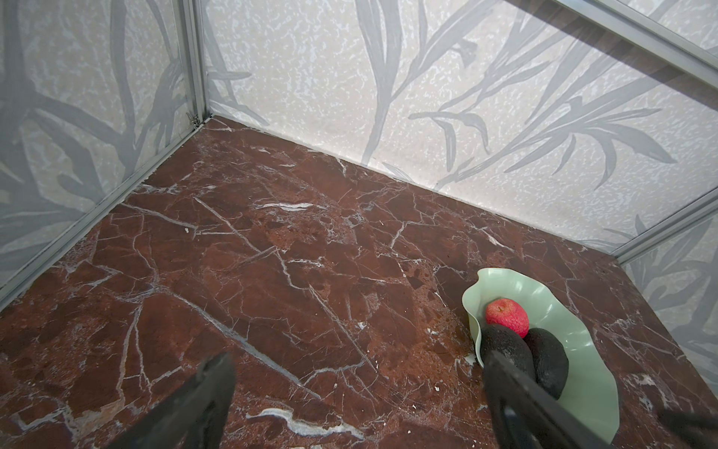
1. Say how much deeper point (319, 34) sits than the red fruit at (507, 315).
3.5 inches.
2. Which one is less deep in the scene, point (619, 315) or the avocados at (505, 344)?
The avocados at (505, 344).
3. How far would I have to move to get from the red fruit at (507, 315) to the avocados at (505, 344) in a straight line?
2.1 inches.
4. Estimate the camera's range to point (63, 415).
8.6 inches.
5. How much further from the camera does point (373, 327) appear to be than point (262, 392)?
3.4 inches.
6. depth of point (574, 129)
21.5 inches.
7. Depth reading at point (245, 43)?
19.2 inches.
